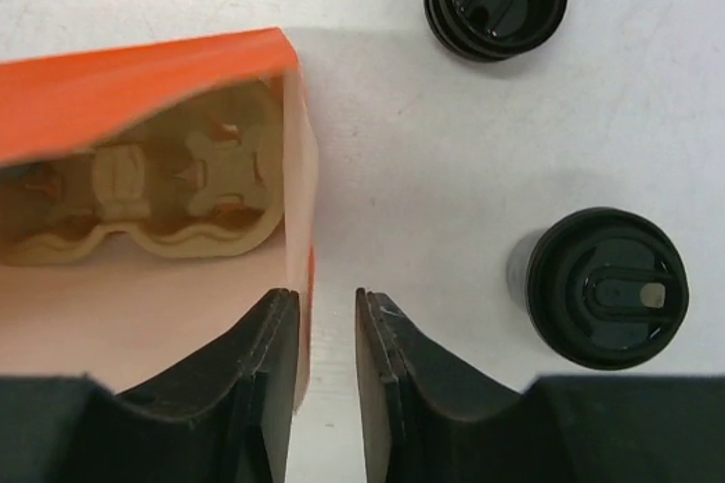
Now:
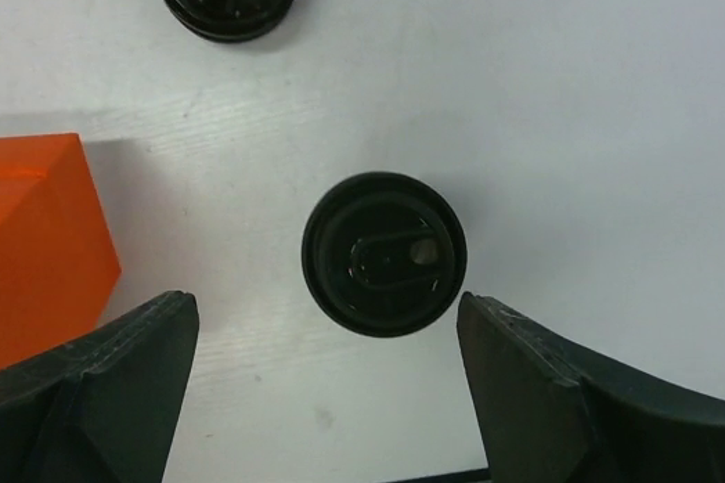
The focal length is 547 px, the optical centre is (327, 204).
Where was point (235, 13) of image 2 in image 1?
[492, 33]
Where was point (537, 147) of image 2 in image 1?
[718, 233]
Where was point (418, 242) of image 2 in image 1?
[651, 284]
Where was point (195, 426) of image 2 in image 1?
[318, 414]
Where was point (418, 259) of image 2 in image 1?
[646, 300]
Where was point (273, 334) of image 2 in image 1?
hidden
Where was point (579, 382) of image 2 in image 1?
on the gripper
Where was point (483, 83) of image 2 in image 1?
[683, 161]
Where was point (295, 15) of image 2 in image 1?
[527, 52]
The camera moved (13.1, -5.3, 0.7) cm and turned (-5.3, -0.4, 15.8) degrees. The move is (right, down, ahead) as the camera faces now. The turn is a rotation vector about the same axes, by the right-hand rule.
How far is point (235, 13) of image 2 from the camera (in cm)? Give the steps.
In image 1: (492, 33)
Lens distortion: small
Corrected for the turn = (492, 33) rotated by (5.3, 0.4, -15.8) degrees = (440, -65)
Shift in x = 440 - 235 = 205 px
Pixels from centre = 440 - 327 = 113 px
Depth = (focal length × move right - pixels from centre × move ahead) / shift = (547 × 13.1 - 113 × 0.7) / 205 = (7165.7 - 79.1) / 205 = 7086.6 / 205 = 34.6 cm
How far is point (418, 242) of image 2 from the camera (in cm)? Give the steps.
In image 1: (651, 284)
Lens distortion: small
Corrected for the turn = (651, 284) rotated by (5.3, 0.4, -15.8) degrees = (658, 142)
Shift in x = 658 - 418 = 240 px
Pixels from centre = 658 - 327 = 331 px
Depth = (focal length × move right - pixels from centre × move ahead) / shift = (547 × 13.1 - 331 × 0.7) / 240 = (7165.7 - 231.7) / 240 = 6934 / 240 = 28.9 cm
